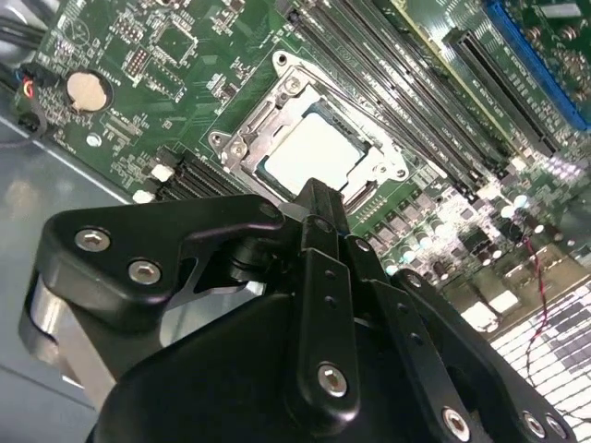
Q1. At what distance from the camera does the point at (164, 156) appear? Answer in cm.
A1. Somewhere near 19.9 cm.

Q2. At what distance from the camera does the point at (349, 25) appear? Answer in cm.
A2. Somewhere near 18.2 cm.

Q3. At what distance from the camera does the point at (453, 161) appear? Answer in cm.
A3. Somewhere near 21.8 cm.

Q4. At what distance from the camera does the point at (392, 158) appear? Answer in cm.
A4. Somewhere near 21.7 cm.

Q5. At what distance from the camera does the point at (286, 83) appear? Answer in cm.
A5. Somewhere near 19.2 cm.

Q6. At what distance from the camera does the point at (470, 317) appear? Answer in cm.
A6. Somewhere near 24.1 cm.

